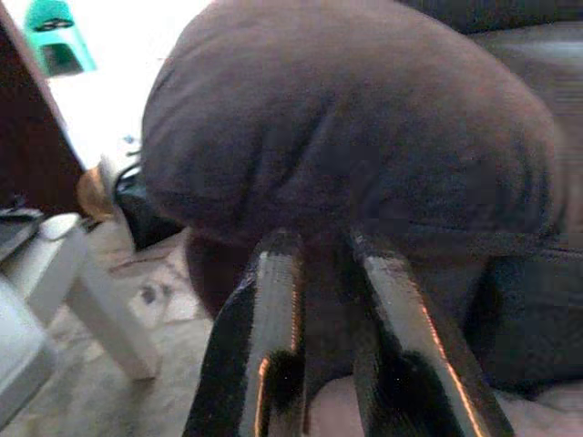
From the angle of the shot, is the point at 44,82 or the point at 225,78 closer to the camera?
the point at 225,78

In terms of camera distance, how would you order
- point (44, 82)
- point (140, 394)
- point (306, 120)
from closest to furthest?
1. point (306, 120)
2. point (140, 394)
3. point (44, 82)

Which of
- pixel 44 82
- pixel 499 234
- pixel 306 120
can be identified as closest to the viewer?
pixel 306 120

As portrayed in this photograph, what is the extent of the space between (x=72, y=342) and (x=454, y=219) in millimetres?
832

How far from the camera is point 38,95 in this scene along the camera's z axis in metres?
0.844

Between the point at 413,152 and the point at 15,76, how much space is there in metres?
1.000

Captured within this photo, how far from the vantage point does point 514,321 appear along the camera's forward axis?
0.293 meters

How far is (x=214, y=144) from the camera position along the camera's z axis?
15.9cm

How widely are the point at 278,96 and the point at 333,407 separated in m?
0.280

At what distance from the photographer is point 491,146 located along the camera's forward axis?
170 millimetres

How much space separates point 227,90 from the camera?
163 millimetres

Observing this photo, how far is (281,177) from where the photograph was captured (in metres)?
0.162

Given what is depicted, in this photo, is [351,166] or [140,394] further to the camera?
[140,394]

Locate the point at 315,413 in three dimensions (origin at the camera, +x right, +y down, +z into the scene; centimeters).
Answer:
(1.8, 17.9, 33.0)

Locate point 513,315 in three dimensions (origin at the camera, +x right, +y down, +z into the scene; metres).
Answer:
(0.174, 0.079, 0.290)

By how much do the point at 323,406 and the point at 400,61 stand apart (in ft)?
0.957

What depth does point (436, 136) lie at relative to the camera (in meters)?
0.163

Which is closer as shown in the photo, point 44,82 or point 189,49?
point 189,49

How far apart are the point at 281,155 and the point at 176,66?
81 mm

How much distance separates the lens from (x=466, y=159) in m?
0.167

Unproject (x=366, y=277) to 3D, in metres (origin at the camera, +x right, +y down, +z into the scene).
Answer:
(0.013, 0.011, 0.068)

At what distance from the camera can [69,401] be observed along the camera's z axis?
2.170 feet

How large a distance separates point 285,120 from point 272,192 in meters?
0.032
